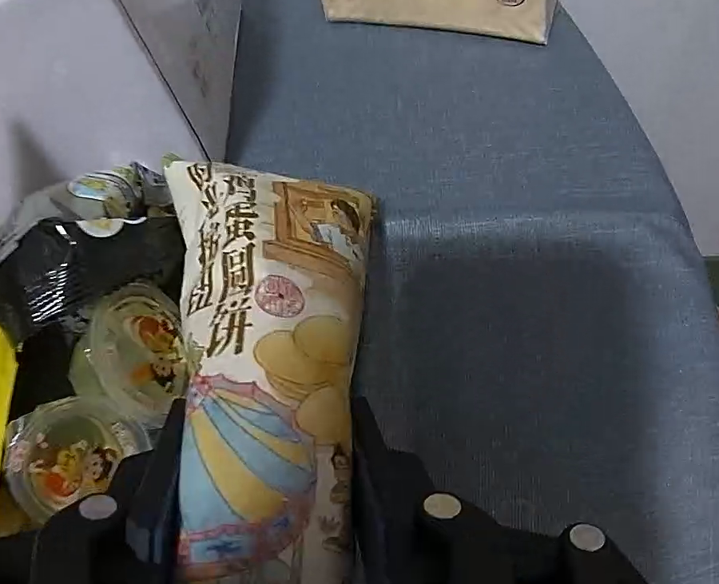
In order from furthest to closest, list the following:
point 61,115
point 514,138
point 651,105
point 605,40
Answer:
1. point 651,105
2. point 605,40
3. point 514,138
4. point 61,115

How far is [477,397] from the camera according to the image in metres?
0.146

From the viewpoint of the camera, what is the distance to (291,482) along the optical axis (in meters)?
0.088

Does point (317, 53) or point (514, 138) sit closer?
point (514, 138)

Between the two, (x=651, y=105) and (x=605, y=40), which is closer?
(x=605, y=40)

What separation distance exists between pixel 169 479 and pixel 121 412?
0.202 ft

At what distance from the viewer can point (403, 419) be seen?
0.477ft

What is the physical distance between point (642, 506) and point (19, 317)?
0.202 meters

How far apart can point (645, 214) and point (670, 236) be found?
1.4 centimetres

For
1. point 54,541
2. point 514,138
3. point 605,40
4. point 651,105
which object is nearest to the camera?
point 54,541

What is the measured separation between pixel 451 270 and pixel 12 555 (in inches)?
5.98

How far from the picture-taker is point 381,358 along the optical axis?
0.156m

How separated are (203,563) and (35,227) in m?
0.109

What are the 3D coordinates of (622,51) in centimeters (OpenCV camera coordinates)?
(27.1, -22.8, 39.2)

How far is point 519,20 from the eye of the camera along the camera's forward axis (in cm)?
22.0

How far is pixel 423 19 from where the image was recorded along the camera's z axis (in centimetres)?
24.5

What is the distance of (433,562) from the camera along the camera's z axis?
0.074 m

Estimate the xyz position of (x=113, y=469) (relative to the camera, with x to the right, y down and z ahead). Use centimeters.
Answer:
(-7.3, 5.5, 13.0)

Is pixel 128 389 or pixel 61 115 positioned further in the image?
pixel 61 115

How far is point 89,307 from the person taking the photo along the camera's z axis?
0.131 metres

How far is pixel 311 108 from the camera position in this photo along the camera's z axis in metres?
0.228

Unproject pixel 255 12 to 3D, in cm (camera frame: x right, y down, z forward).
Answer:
(-6.5, -19.7, 30.1)

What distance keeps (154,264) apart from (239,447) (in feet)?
0.262
